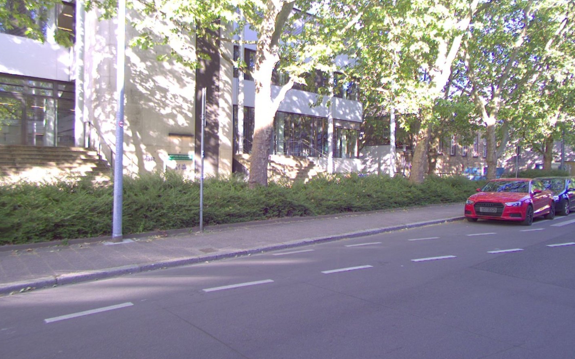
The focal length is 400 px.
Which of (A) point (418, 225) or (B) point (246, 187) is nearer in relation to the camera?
(B) point (246, 187)

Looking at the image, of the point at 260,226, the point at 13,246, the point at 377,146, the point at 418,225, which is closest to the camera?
the point at 13,246

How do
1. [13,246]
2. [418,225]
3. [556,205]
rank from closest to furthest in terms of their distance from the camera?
[13,246] → [418,225] → [556,205]

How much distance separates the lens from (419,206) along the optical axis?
53.4 ft

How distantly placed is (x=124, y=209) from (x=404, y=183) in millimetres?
12037

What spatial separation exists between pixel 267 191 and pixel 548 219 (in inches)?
367

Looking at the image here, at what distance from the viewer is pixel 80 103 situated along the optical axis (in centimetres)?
1553

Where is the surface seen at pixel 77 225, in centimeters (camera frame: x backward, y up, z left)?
(-752, -85, 407)

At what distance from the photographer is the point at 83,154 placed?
1494cm

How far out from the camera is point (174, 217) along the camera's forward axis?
8.94 m

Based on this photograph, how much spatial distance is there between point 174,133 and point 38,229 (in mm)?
10713

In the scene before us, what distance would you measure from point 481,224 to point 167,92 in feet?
42.6

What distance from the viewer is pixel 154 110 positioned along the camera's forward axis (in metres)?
16.8

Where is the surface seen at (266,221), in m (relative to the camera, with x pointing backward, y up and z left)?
(-10.71, -1.08, 0.58)

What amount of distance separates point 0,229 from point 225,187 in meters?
5.33

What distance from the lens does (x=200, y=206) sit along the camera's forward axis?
374 inches

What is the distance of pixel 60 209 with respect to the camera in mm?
7651

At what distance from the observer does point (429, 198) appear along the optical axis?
17.0m

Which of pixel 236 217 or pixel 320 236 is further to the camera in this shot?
pixel 236 217

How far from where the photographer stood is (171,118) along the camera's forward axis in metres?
17.4

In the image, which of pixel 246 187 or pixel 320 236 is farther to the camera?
pixel 246 187

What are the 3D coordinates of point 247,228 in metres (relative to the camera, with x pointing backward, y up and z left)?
(-9.72, -1.15, 0.98)

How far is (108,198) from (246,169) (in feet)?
18.0
